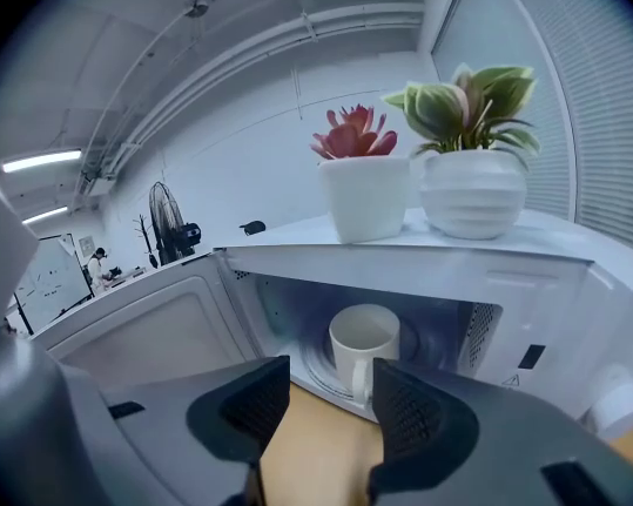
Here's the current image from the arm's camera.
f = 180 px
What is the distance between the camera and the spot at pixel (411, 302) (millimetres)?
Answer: The camera is separated from the spot at pixel (411, 302) by 335 mm.
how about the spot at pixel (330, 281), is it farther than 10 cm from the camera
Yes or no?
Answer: yes
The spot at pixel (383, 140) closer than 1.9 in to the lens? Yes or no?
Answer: no
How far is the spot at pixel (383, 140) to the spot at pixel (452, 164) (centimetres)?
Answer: Going straight from the spot at pixel (383, 140) to the spot at pixel (452, 164) covers 3.9 cm.
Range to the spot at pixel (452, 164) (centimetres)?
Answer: In this image, the depth of the spot at pixel (452, 164) is roughly 6.4 cm.
